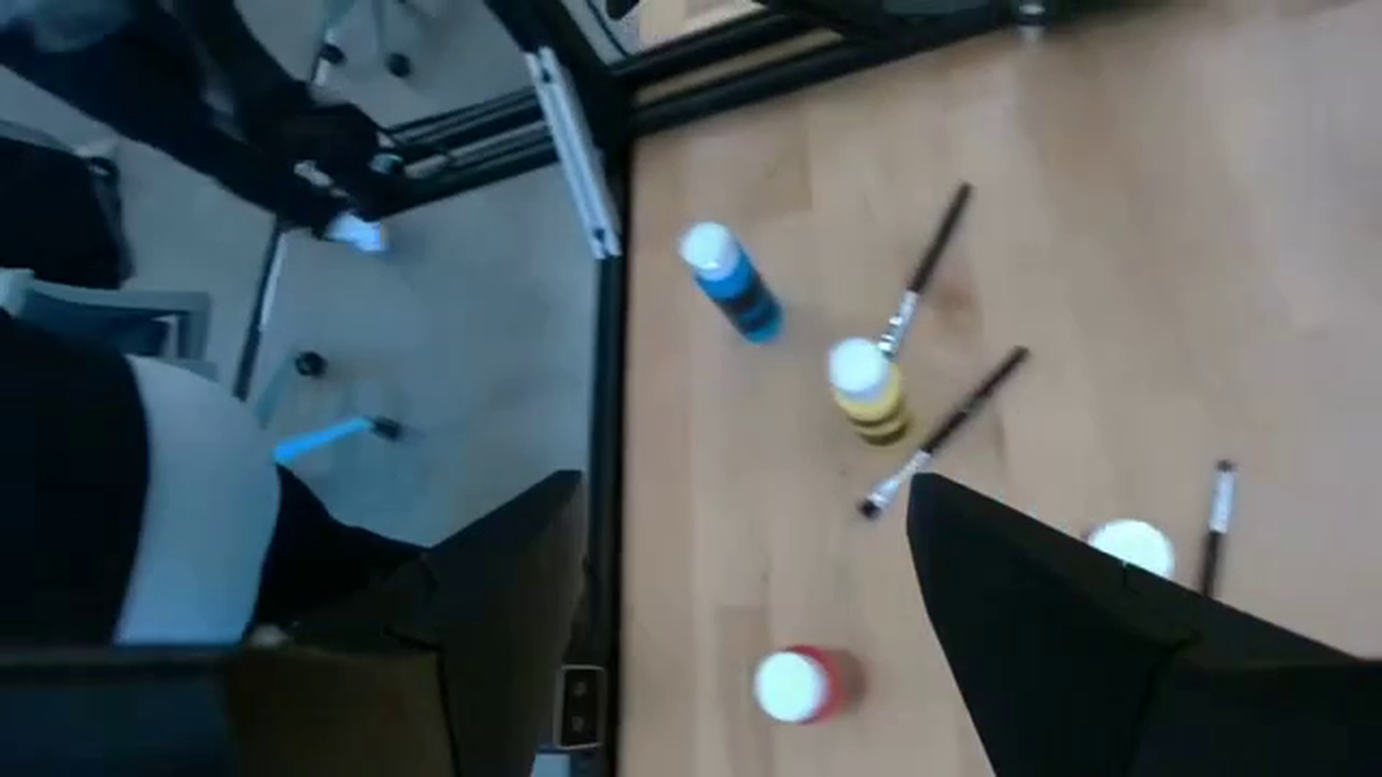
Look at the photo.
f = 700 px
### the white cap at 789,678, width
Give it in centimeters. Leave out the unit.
3.1

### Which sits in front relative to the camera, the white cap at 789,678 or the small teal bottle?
white cap

